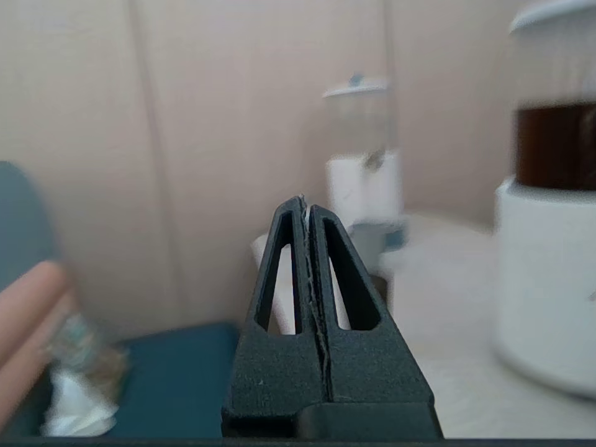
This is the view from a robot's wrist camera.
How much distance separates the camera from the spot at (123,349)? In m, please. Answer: 1.293
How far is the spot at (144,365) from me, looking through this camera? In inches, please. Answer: 47.8
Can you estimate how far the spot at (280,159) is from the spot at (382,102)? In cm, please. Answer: 37.9
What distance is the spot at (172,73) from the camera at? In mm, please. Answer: 1229
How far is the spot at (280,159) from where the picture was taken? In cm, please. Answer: 139.4
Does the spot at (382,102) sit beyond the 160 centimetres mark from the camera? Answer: no
